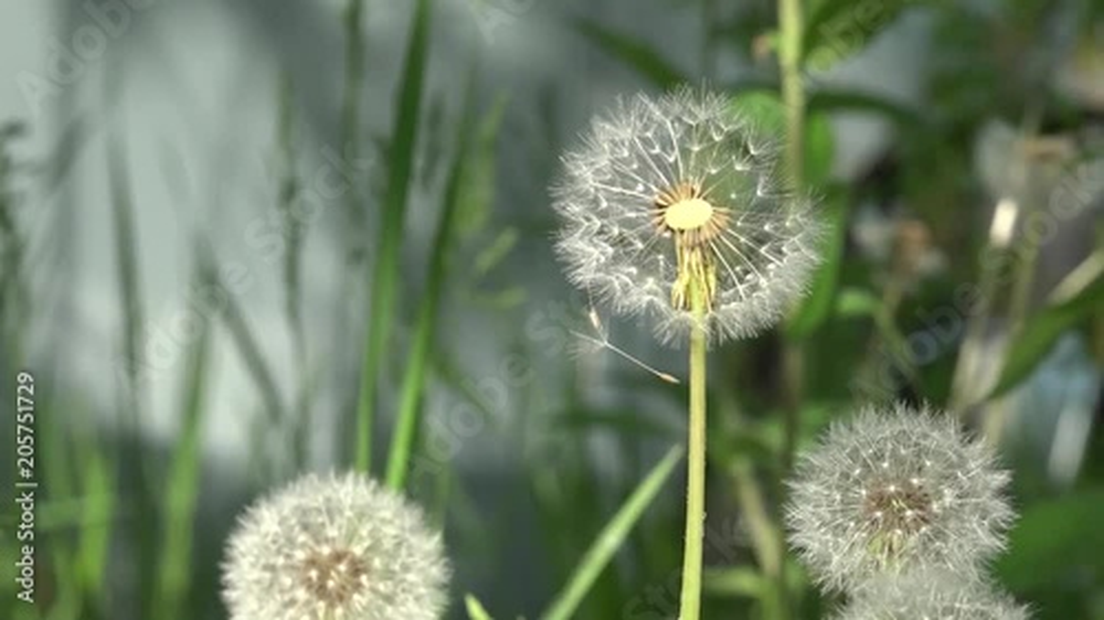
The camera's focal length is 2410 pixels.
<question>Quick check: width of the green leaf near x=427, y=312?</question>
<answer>0.4 centimeters.</answer>
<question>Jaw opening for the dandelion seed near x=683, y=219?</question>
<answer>4.4 centimeters.</answer>
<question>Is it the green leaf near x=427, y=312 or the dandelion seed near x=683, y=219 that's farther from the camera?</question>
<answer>The green leaf.</answer>
